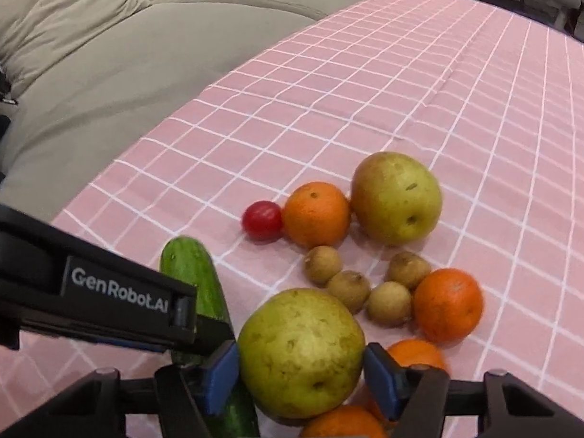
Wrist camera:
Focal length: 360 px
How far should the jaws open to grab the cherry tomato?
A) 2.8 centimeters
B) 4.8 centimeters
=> A) 2.8 centimeters
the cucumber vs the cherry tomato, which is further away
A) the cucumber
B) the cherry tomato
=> B) the cherry tomato
